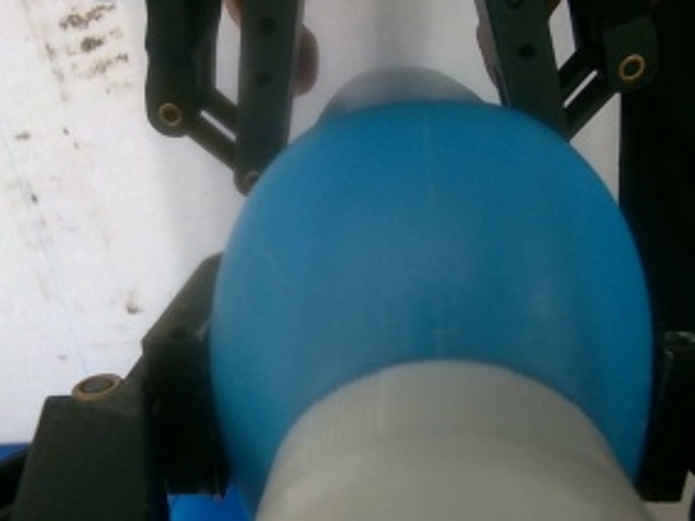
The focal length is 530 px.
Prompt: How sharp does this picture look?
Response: It looks rather soft and grainy, without much crisp detail.

Prompt: How far off is the pale grey cap at (458, 465) from the rounded blue bottle at (433, 254) in mm?
Response: about 26 mm

Prompt: Is it more than 32 mm from the camera to the rounded blue bottle at (433, 254)? Write 1 for yes and 0 for no.
Response: 1

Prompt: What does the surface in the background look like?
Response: It is a whitish surface with scattered brown marks and smudges.

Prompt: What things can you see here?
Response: I can see a blue bottle with a pale cap, black gripper parts with brass-coloured fittings, what look like fingertips, and a stained white surface.

Prompt: distance from the surface at (273, 396) to the surface at (421, 3) in mm?
Response: about 215 mm

